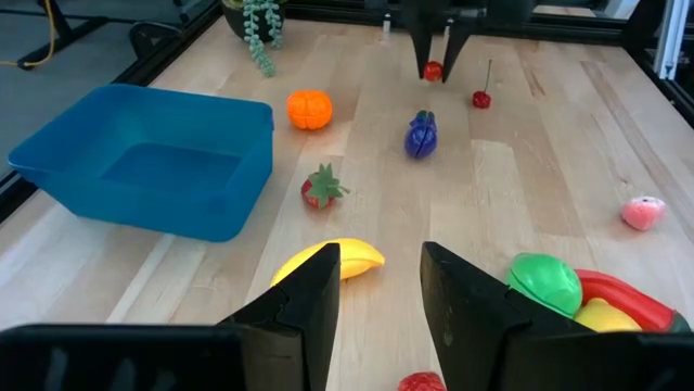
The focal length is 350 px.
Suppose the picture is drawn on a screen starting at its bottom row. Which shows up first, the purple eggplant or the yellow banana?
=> The yellow banana
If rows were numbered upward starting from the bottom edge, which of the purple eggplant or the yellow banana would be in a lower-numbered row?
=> The yellow banana
